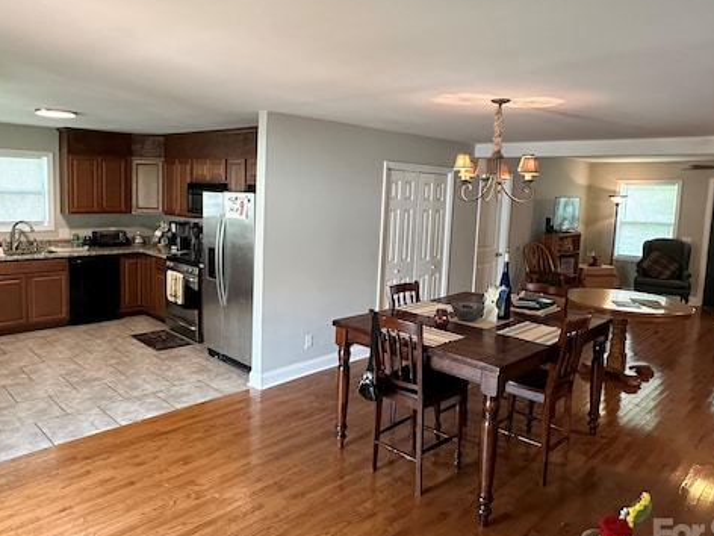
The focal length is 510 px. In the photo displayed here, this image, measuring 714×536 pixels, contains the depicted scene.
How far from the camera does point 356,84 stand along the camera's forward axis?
9.70 feet

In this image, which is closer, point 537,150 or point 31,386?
point 31,386

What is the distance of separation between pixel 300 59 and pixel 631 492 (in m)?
3.16

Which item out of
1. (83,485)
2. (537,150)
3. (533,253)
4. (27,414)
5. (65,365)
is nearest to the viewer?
(83,485)

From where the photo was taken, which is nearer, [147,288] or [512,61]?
[512,61]

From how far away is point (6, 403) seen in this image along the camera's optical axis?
3914mm

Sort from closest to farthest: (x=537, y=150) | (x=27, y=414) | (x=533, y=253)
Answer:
(x=27, y=414)
(x=537, y=150)
(x=533, y=253)

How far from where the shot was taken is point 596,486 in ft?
10.9

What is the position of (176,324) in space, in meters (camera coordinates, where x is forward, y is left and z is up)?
(5.88, 2.13, -0.66)

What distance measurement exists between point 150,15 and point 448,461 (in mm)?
3126

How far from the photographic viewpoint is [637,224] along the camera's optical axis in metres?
9.42

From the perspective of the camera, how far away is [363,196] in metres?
5.10

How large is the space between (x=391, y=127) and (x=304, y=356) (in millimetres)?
2399

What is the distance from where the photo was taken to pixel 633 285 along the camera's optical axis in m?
9.23

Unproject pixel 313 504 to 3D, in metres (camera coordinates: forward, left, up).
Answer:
(2.93, 0.25, -1.33)

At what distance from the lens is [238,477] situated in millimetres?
3153

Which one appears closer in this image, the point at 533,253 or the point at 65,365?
the point at 65,365

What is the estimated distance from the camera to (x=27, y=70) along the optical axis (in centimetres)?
275

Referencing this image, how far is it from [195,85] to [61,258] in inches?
148

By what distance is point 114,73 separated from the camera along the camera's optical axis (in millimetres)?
2812

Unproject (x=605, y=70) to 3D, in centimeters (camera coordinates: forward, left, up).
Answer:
(251, -120, 97)

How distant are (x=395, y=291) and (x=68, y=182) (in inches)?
176

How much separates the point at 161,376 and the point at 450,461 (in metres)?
2.68
